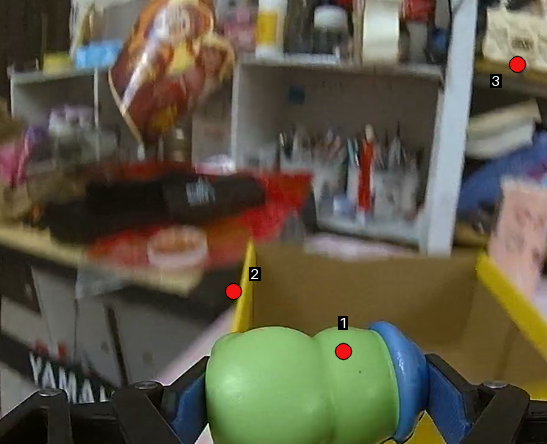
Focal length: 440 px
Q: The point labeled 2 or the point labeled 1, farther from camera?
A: In this photo, of the point labeled 2 and the point labeled 1, the more distant one is the point labeled 2.
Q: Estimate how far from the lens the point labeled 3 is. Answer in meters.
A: The scene depth at the point labeled 3 is 0.590 metres.
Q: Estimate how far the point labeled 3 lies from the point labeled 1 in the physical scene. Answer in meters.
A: The distance of the point labeled 1 from the point labeled 3 is about 0.653 metres.
